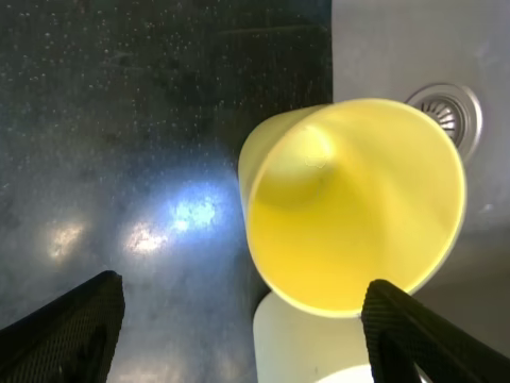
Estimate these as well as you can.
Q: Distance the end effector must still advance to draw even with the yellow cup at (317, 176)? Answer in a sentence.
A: To be level with the yellow cup at (317, 176), the gripper must still advance 10.5 centimetres.
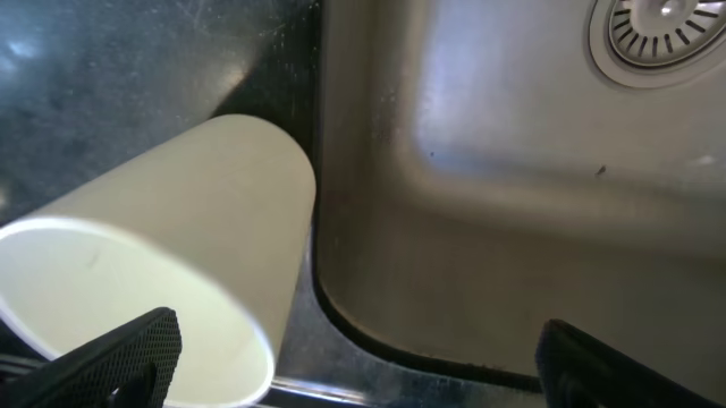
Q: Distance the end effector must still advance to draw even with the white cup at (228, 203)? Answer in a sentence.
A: To be level with the white cup at (228, 203), the gripper must still advance 1.4 centimetres.
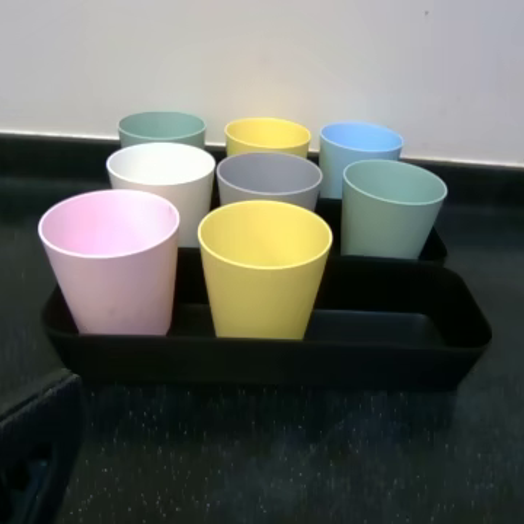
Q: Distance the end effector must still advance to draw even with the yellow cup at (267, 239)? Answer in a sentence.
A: To be level with the yellow cup at (267, 239), the gripper must still advance 20.0 centimetres.
